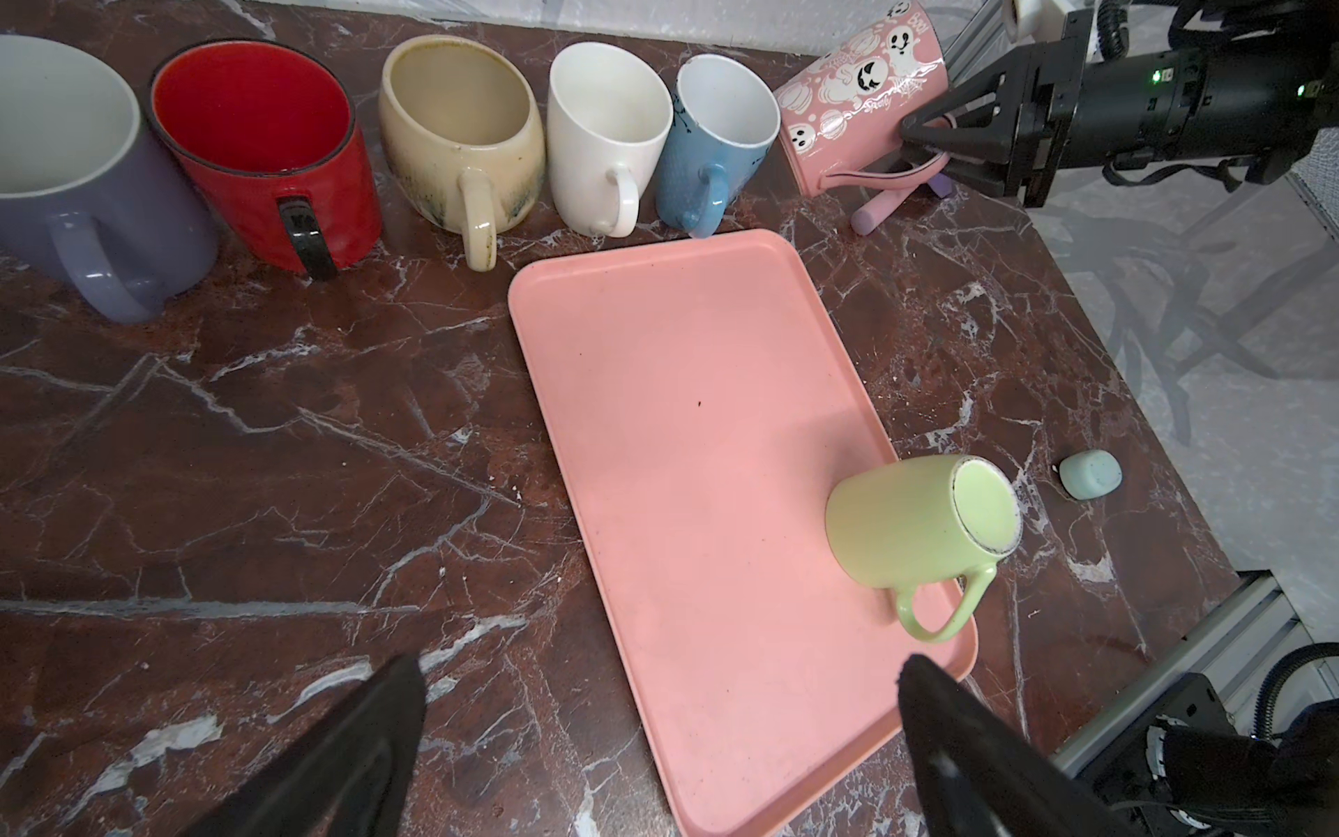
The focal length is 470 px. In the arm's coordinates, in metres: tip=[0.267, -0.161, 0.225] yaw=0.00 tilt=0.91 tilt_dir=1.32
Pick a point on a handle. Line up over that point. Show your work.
Handle: pixel (295, 207)
Spot straight below the gripper: (550, 653)
Error right in the image ≈ -0.155 m
Error up in the image ≈ 0.198 m
Image right, in the arm's axes = (cos(yaw), sin(yaw)) = (cos(0.00), sin(0.00)) = (1.000, 0.000)
Image up, in the arm's axes = (-sin(yaw), cos(yaw)) = (0.000, 1.000)
Move = error right × image right + error up × image up = -0.155 × (1.000, 0.000) + 0.198 × (0.000, 1.000) = (-0.155, 0.198) m
Goal = tip + move = (0.267, -0.161) + (-0.155, 0.198) = (0.112, 0.037) m
Length of the move = √((-0.155)² + 0.198²) = 0.251 m
Already lined up (within 0.02 m)? 0.251 ≥ 0.02, so no
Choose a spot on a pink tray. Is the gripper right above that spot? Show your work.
Pink tray: pixel (708, 411)
Spot straight below the gripper: (550, 653)
Error right in the image ≈ 0.106 m
Error up in the image ≈ 0.159 m
Image right, in the arm's axes = (cos(yaw), sin(yaw)) = (cos(0.00), sin(0.00)) = (1.000, 0.000)
Image up, in the arm's axes = (-sin(yaw), cos(yaw)) = (0.000, 1.000)
Move = error right × image right + error up × image up = 0.106 × (1.000, 0.000) + 0.159 × (0.000, 1.000) = (0.106, 0.159) m
Goal = tip + move = (0.267, -0.161) + (0.106, 0.159) = (0.373, -0.002) m
Length of the move = √(0.106² + 0.159²) = 0.191 m
Lined up (within 0.02 m)? 0.191 ≥ 0.02, so no
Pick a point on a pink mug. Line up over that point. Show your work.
Pink mug: pixel (848, 100)
Spot straight below the gripper: (550, 653)
Error right in the image ≈ 0.170 m
Error up in the image ≈ 0.348 m
Image right, in the arm's axes = (cos(yaw), sin(yaw)) = (cos(0.00), sin(0.00)) = (1.000, 0.000)
Image up, in the arm's axes = (-sin(yaw), cos(yaw)) = (0.000, 1.000)
Move = error right × image right + error up × image up = 0.170 × (1.000, 0.000) + 0.348 × (0.000, 1.000) = (0.170, 0.348) m
Goal = tip + move = (0.267, -0.161) + (0.170, 0.348) = (0.437, 0.187) m
Length of the move = √(0.170² + 0.348²) = 0.387 m
Already lined up (within 0.02 m)? 0.387 ≥ 0.02, so no
